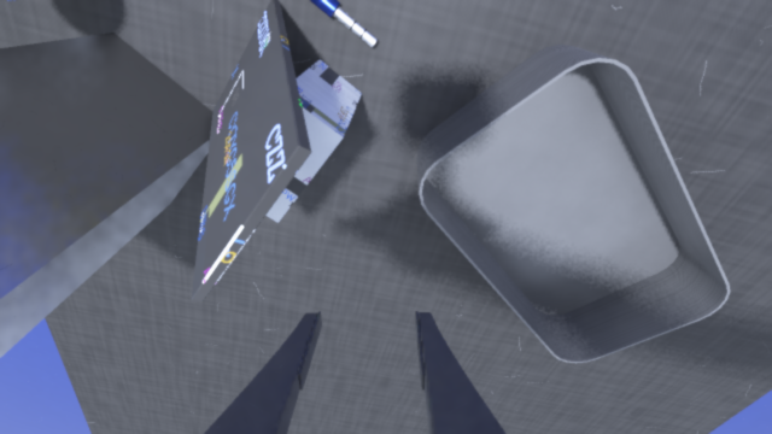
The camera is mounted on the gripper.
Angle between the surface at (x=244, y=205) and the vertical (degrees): 23 degrees
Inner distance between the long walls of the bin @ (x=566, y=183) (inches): 5.0 inches
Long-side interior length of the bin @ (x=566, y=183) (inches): 8.9 inches
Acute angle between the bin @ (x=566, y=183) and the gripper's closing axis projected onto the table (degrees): 52 degrees
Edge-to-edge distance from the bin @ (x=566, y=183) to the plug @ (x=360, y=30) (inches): 2.7 inches
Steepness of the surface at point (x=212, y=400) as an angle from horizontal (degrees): 0 degrees
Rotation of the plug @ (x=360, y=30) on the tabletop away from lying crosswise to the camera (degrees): 37 degrees
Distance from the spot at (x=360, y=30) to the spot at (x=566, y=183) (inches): 7.3 inches
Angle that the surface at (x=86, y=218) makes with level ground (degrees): 90 degrees
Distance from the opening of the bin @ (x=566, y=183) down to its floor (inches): 2.0 inches
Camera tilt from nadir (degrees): 32 degrees
